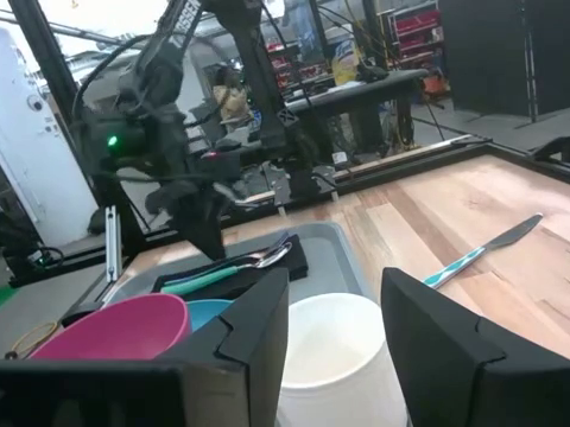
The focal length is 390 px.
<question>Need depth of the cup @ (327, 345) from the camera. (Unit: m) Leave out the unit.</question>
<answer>0.235</answer>
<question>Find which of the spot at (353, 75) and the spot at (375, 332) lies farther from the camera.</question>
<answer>spot at (353, 75)</answer>
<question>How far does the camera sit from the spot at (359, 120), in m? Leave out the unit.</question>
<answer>1.426</answer>
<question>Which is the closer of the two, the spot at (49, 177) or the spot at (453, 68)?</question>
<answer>spot at (49, 177)</answer>
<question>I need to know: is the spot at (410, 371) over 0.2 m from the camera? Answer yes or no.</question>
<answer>no</answer>
